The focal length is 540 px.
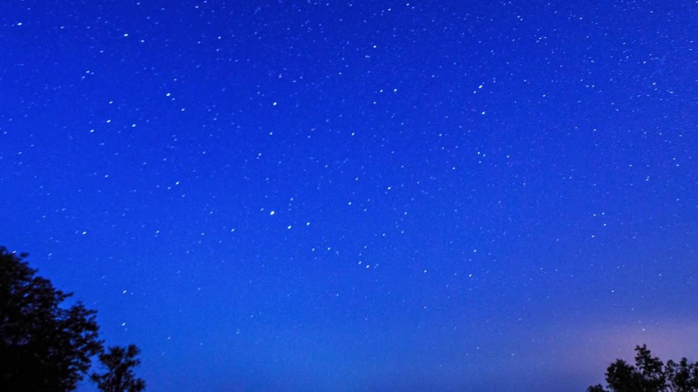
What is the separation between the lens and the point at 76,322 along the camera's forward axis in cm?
1736

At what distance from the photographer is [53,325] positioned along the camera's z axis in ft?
54.9

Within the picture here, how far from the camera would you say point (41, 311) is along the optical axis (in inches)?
649

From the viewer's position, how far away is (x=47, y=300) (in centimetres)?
1672

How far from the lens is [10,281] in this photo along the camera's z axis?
1548 centimetres

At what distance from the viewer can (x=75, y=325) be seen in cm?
1735

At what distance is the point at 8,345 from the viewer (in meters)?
15.5

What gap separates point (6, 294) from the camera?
15.4m

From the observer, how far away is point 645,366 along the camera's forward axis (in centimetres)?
2560
